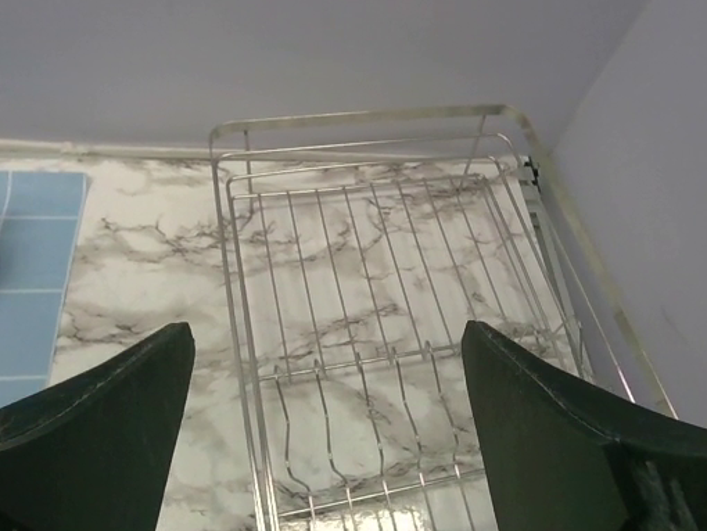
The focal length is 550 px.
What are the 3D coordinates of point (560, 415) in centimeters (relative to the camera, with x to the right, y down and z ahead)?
(3.2, 2.3, 8.4)

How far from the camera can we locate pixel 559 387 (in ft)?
0.317

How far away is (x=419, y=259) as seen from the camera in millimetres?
570

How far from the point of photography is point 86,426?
9.0 centimetres

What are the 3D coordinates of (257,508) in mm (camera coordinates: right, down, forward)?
(-76, 191, 426)

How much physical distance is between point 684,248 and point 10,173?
0.647 metres

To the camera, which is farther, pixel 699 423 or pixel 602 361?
pixel 602 361

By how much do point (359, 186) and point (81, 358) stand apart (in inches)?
12.92

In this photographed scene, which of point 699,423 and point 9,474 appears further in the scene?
point 699,423

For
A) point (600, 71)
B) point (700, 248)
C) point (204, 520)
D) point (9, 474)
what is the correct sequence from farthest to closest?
point (600, 71), point (700, 248), point (204, 520), point (9, 474)

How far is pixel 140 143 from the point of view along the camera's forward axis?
596 mm

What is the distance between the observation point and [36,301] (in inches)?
19.23

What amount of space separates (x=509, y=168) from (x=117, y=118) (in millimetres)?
446

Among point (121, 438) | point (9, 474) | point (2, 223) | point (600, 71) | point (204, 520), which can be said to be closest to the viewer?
point (9, 474)

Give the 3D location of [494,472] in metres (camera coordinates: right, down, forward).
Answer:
(0.031, 0.046, 0.120)

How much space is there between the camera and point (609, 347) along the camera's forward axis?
0.525 meters

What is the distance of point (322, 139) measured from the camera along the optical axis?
607mm

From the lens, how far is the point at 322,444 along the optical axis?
1.514 ft

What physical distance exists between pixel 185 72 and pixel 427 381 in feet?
1.226

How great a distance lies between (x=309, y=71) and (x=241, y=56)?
0.218 feet

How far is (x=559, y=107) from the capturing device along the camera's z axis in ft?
1.972

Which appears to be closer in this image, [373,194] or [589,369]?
[589,369]

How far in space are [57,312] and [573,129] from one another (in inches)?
22.32
